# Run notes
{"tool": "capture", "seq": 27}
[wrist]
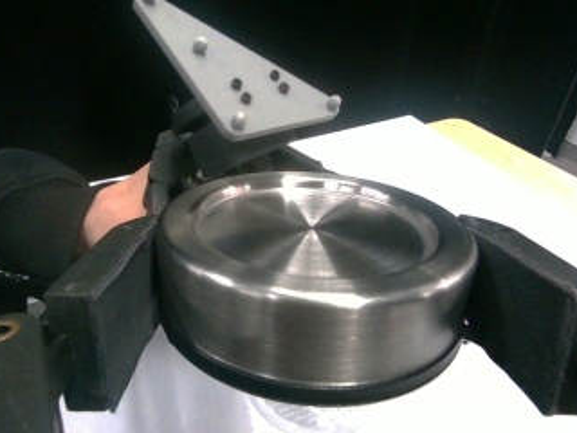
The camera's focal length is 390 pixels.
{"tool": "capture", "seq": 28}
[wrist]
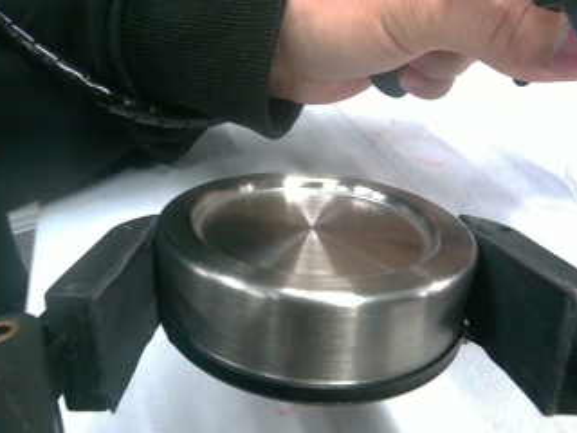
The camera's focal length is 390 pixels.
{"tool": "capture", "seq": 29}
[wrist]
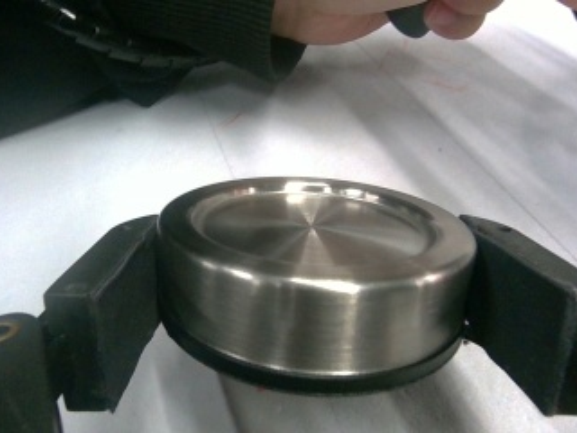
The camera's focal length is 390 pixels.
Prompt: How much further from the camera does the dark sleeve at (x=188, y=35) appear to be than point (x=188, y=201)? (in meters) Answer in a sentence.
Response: The extra depth of the dark sleeve at (x=188, y=35) over point (x=188, y=201) is 0.059 m.

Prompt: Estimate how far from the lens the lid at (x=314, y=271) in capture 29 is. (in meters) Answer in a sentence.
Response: Looking through the camera, the lid at (x=314, y=271) in capture 29 is about 0.067 m away.

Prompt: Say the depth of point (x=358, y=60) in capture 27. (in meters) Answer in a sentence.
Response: The distance between the camera and point (x=358, y=60) in capture 27 comes out to 1.076 m.

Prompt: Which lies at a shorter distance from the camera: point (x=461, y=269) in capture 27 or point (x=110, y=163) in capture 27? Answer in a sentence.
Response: Comparing point (x=461, y=269) in capture 27 with point (x=110, y=163) in capture 27, the nearer to the camera is point (x=461, y=269) in capture 27.

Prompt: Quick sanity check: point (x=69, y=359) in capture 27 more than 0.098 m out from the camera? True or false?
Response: false

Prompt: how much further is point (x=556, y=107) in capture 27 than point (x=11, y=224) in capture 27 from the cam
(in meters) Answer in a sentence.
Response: With point (x=11, y=224) in capture 27 set to zero depth, point (x=556, y=107) in capture 27 sits at 1.347 m.

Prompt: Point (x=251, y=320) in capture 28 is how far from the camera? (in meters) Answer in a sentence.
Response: The picture puts point (x=251, y=320) in capture 28 at a depth of 0.067 m.

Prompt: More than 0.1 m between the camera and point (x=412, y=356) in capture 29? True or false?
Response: false

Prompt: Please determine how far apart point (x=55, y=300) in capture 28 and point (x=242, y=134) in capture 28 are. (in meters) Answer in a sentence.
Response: distance from point (x=55, y=300) in capture 28 to point (x=242, y=134) in capture 28 is roughly 0.212 m

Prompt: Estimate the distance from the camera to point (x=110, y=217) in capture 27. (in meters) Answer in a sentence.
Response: The picture puts point (x=110, y=217) in capture 27 at a depth of 0.233 m.

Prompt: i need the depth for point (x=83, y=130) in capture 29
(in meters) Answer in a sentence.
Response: Measured from the camera, point (x=83, y=130) in capture 29 is 0.179 m away.

